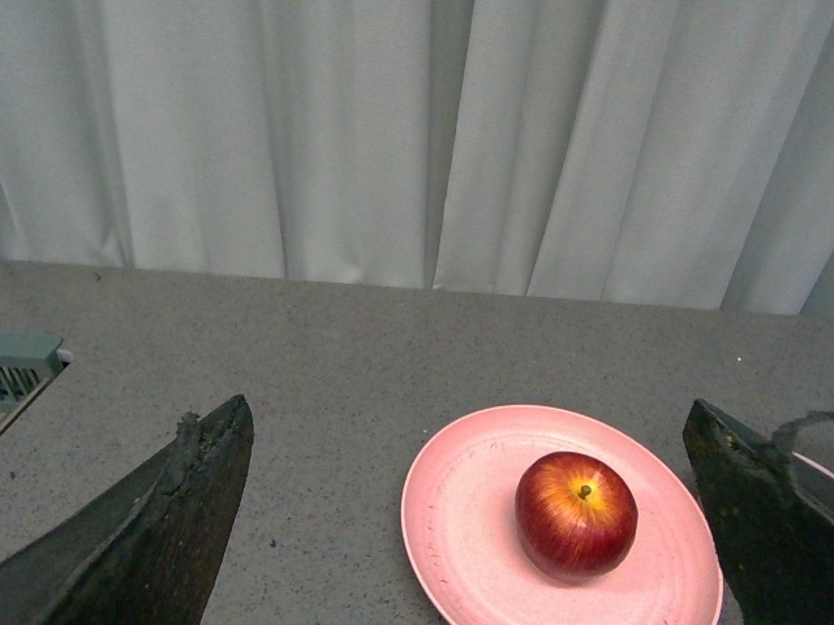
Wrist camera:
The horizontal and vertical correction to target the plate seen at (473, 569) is 3.0 centimeters to the right and 26.7 centimeters down.
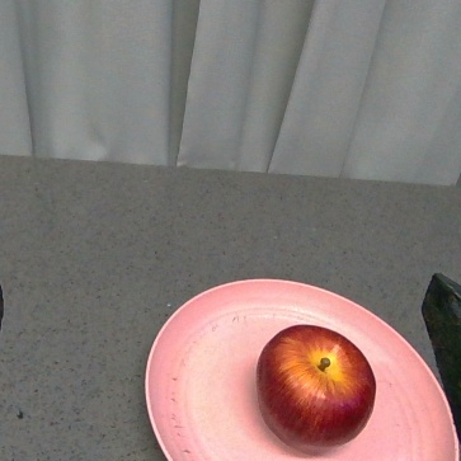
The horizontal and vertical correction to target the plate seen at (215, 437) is 2.9 centimeters to the right and 26.6 centimeters down.
